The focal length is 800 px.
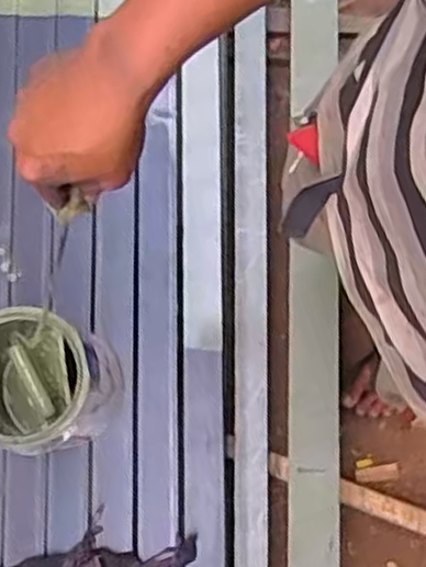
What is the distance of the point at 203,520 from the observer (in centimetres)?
111.9

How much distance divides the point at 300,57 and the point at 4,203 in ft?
1.708

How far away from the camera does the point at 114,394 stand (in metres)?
1.137

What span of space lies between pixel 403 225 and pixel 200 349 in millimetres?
757

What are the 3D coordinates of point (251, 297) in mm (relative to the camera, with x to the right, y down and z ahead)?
(64, 24, 1303)

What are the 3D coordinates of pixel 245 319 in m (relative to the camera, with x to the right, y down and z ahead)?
(0.054, 0.060, 1.304)

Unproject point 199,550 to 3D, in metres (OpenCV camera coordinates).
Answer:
(-0.018, 0.369, 1.103)

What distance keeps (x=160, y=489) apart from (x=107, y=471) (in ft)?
0.259

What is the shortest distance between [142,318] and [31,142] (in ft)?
2.105

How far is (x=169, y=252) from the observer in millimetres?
1184

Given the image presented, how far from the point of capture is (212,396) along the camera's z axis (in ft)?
3.796

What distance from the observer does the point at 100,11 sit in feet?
4.227

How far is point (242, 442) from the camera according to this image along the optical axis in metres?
1.233

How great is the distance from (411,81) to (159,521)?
2.738ft

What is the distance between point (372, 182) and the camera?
17.98 inches

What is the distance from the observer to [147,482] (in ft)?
3.720

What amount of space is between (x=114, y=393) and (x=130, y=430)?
58 millimetres

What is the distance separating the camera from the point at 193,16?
47.7 centimetres
